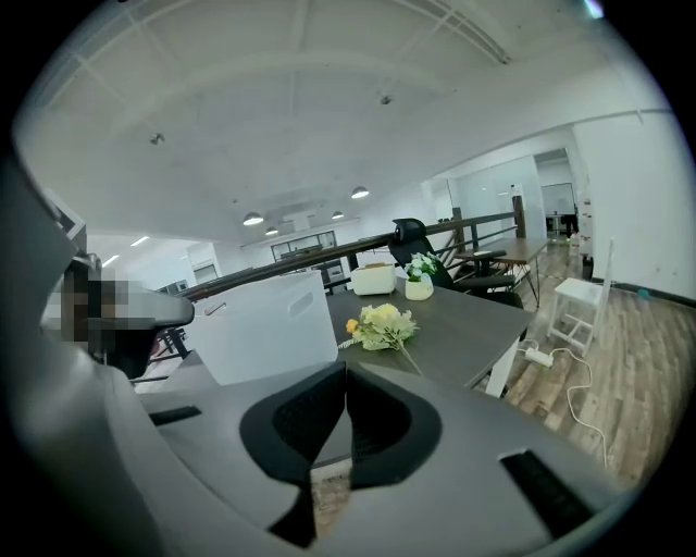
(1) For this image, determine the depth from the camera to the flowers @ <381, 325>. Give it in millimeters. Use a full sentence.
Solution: From where the picture was taken, the flowers @ <381, 325> are about 405mm away.
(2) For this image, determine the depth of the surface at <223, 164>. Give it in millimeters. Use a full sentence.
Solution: From where the picture was taken, the surface at <223, 164> is about 2312mm away.
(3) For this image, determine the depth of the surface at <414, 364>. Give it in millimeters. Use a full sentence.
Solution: From where the picture was taken, the surface at <414, 364> is about 317mm away.
